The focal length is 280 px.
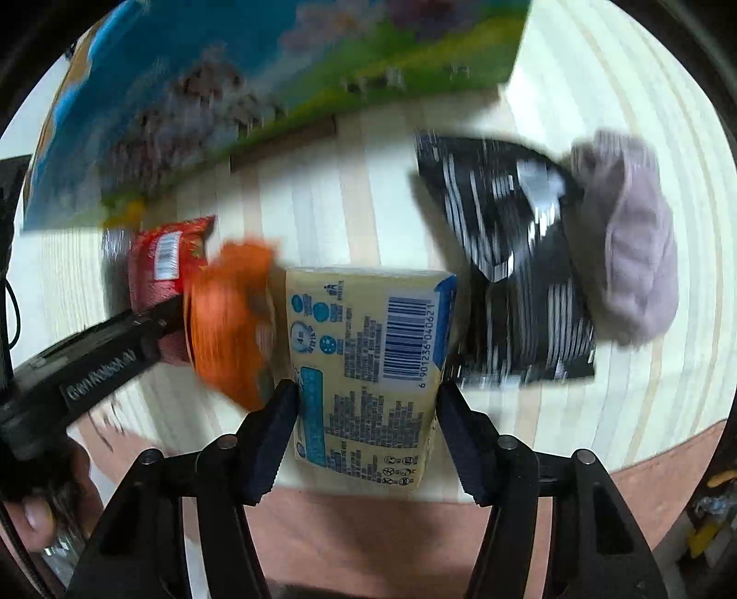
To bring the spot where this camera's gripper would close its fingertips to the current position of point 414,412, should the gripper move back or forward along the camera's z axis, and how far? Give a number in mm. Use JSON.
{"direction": "back", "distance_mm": 29}

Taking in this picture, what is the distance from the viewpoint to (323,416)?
4.33 inches

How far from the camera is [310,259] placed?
0.144 m

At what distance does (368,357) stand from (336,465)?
0.058 m

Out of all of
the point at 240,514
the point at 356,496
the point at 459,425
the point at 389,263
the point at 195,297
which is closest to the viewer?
the point at 240,514

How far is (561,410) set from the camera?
122 millimetres

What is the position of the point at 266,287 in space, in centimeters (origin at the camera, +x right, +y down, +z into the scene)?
(-4.8, -1.1, 13.1)

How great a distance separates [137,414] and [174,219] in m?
0.221

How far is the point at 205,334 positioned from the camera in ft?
0.361

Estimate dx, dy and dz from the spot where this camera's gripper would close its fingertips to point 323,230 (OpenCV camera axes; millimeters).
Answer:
(-24, -77, 11)

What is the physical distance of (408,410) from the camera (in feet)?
0.328

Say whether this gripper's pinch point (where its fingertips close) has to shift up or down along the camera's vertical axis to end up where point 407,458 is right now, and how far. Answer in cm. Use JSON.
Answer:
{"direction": "down", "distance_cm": 2.4}

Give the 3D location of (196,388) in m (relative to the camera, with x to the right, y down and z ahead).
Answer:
(-0.128, 0.059, 0.181)

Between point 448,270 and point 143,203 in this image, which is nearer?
point 448,270

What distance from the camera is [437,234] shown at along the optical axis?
127 mm

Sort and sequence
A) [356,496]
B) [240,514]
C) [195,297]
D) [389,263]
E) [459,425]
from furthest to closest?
[356,496], [389,263], [195,297], [459,425], [240,514]

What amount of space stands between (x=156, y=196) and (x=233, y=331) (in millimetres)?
151

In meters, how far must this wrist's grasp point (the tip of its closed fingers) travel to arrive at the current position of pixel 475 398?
0.054

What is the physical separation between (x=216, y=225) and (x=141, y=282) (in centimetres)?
6.1

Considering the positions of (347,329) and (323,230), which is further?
(323,230)

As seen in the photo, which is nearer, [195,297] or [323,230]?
[195,297]

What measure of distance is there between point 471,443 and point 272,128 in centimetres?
16.6

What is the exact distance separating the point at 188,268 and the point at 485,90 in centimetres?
18.5

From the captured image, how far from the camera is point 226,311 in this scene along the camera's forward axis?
11.1 centimetres

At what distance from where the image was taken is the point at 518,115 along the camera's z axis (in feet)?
0.335

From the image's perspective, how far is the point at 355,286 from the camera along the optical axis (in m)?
0.094

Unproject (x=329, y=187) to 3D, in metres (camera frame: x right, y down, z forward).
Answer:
(-0.020, -0.062, 0.135)
